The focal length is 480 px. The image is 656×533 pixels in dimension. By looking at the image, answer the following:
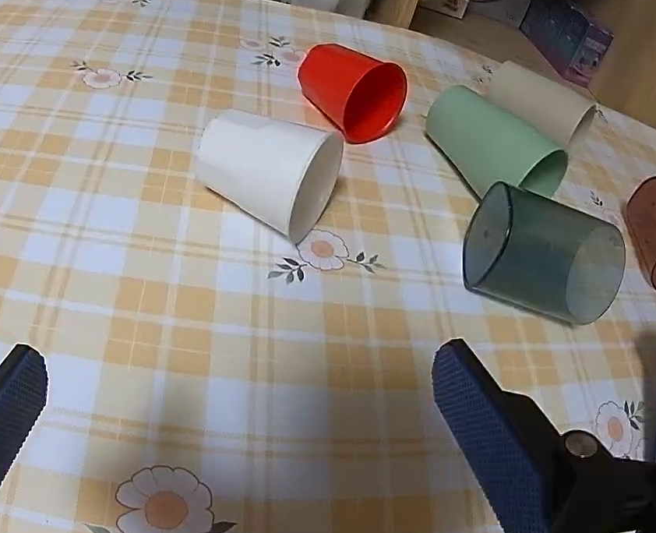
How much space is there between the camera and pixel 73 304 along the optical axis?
8.21 inches

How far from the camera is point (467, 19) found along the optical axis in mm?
741

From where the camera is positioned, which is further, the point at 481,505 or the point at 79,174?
the point at 79,174

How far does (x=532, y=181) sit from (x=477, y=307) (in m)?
0.13

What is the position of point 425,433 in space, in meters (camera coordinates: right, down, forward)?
(0.051, 0.083, 0.227)

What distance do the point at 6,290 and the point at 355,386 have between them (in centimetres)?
17.9

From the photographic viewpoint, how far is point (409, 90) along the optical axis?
1.445 ft

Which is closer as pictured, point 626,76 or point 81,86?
point 81,86

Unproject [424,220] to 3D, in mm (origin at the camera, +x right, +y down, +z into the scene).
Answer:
(67, -30, 323)

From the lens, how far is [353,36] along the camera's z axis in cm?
48.4

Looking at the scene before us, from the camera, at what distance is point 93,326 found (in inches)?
8.09

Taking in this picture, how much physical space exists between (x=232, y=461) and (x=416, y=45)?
0.49 metres

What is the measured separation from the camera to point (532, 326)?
0.29 meters

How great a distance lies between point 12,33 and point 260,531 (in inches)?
17.27

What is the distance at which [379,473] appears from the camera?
20.7 cm

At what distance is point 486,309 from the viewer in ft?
0.95

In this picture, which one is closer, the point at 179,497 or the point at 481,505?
the point at 179,497
